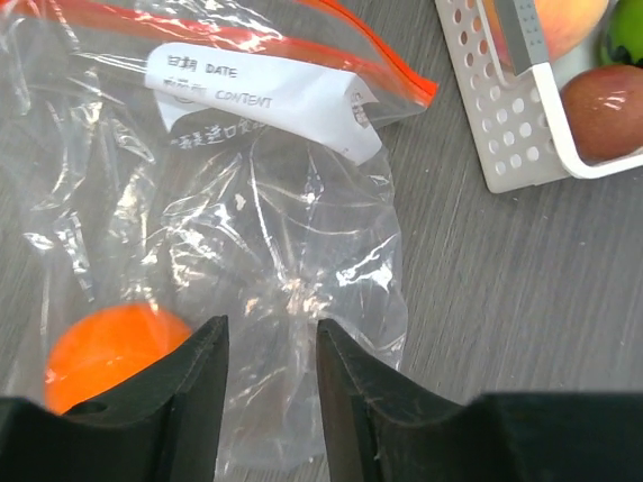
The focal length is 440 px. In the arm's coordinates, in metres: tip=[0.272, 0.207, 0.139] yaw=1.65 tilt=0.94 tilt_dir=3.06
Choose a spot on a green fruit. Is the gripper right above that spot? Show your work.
Green fruit: at (622, 47)
Going straight down, the gripper lands at: (229, 313)
Offset right in the image: about 0.256 m
Offset up in the image: about 0.177 m
Image right, in the arm's axes = (cos(yaw), sin(yaw)) = (cos(1.65), sin(1.65)) = (-0.079, 0.997)
Image up, in the arm's axes = (-sin(yaw), cos(yaw)) = (-0.997, -0.079)
Move = offset right * image right + offset up * image up = 0.256 * (-0.079, 0.997) + 0.177 * (-0.997, -0.079) = (-0.197, 0.241) m
Target = tip + move = (0.272, 0.207) + (-0.197, 0.241) = (0.075, 0.448) m
Distance to move = sqrt((-0.197)^2 + 0.241^2) = 0.311 m
Lined up (within 0.02 m)? 0.311 >= 0.02, so no
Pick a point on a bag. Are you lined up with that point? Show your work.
Bag: at (207, 165)
Going straight down, the gripper lands at: (229, 313)
Offset right in the image: about -0.015 m
Offset up in the image: about 0.093 m
Image right, in the arm's axes = (cos(yaw), sin(yaw)) = (cos(1.65), sin(1.65)) = (-0.079, 0.997)
Image up, in the arm's axes = (-sin(yaw), cos(yaw)) = (-0.997, -0.079)
Move = offset right * image right + offset up * image up = -0.015 * (-0.079, 0.997) + 0.093 * (-0.997, -0.079) = (-0.092, -0.022) m
Target = tip + move = (0.272, 0.207) + (-0.092, -0.022) = (0.180, 0.185) m
Distance to move = sqrt((-0.092)^2 + (-0.022)^2) = 0.095 m
Lined up (within 0.02 m)? 0.095 >= 0.02, so no
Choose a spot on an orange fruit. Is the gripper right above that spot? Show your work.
Orange fruit: at (119, 339)
Going straight down, the gripper lands at: (229, 313)
Offset right in the image: about -0.057 m
Offset up in the image: about -0.010 m
Image right, in the arm's axes = (cos(yaw), sin(yaw)) = (cos(1.65), sin(1.65)) = (-0.079, 0.997)
Image up, in the arm's axes = (-sin(yaw), cos(yaw)) = (-0.997, -0.079)
Move = offset right * image right + offset up * image up = -0.057 * (-0.079, 0.997) + (-0.010) * (-0.997, -0.079) = (0.014, -0.056) m
Target = tip + move = (0.272, 0.207) + (0.014, -0.056) = (0.286, 0.151) m
Distance to move = sqrt(0.014^2 + (-0.056)^2) = 0.058 m
Lined up (within 0.02 m)? 0.058 >= 0.02, so no
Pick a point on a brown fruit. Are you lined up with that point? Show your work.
Brown fruit: at (604, 98)
Going straight down, the gripper lands at: (229, 313)
Offset right in the image: about 0.230 m
Offset up in the image: about 0.136 m
Image right, in the arm's axes = (cos(yaw), sin(yaw)) = (cos(1.65), sin(1.65)) = (-0.079, 0.997)
Image up, in the arm's axes = (-sin(yaw), cos(yaw)) = (-0.997, -0.079)
Move = offset right * image right + offset up * image up = 0.230 * (-0.079, 0.997) + 0.136 * (-0.997, -0.079) = (-0.154, 0.219) m
Target = tip + move = (0.272, 0.207) + (-0.154, 0.219) = (0.118, 0.426) m
Distance to move = sqrt((-0.154)^2 + 0.219^2) = 0.268 m
Lined up (within 0.02 m)? 0.268 >= 0.02, so no
